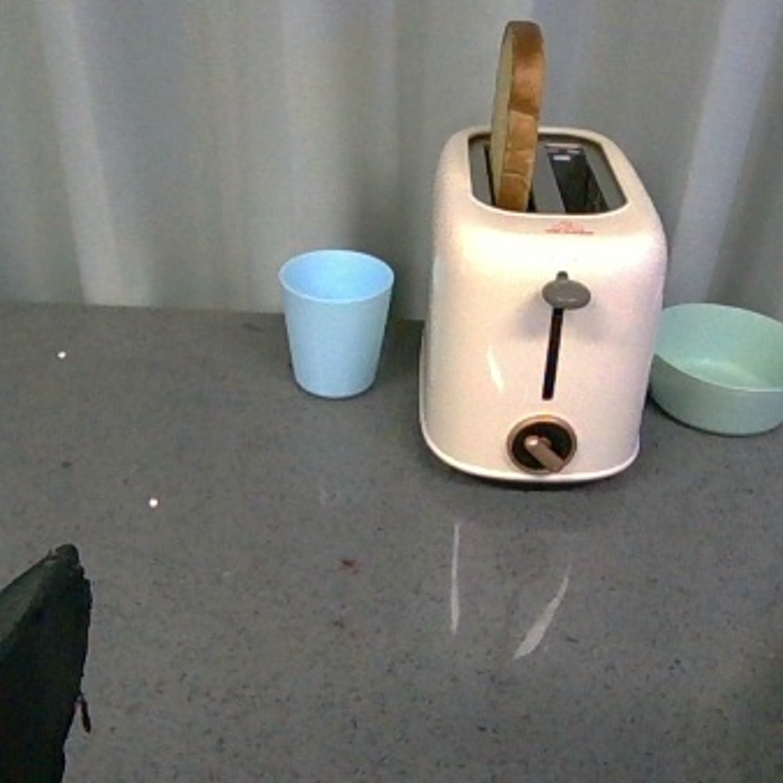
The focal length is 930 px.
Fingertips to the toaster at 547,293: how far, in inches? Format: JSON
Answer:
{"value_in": 15.1}
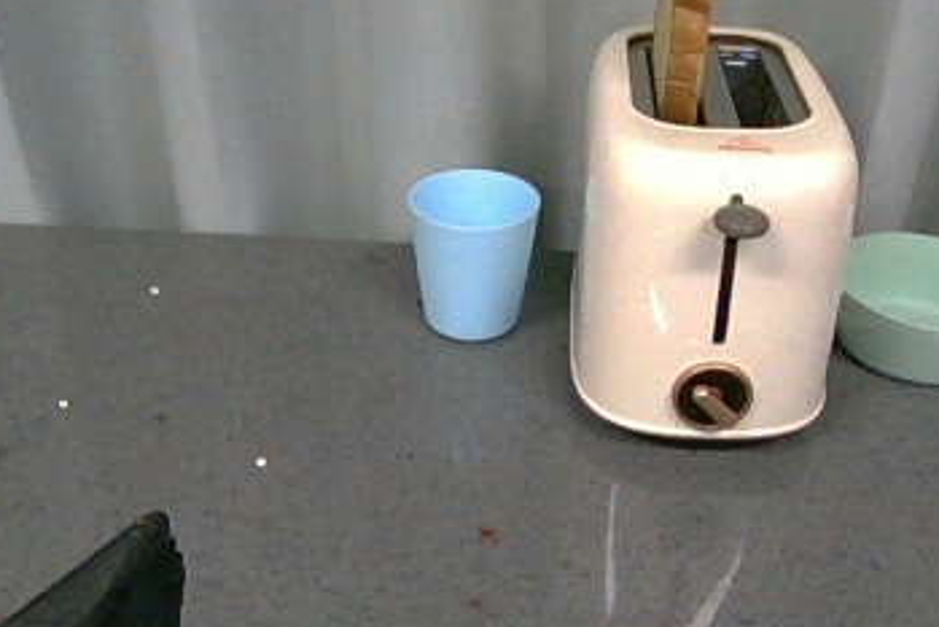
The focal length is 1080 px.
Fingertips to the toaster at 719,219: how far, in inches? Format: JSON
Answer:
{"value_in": 15.2}
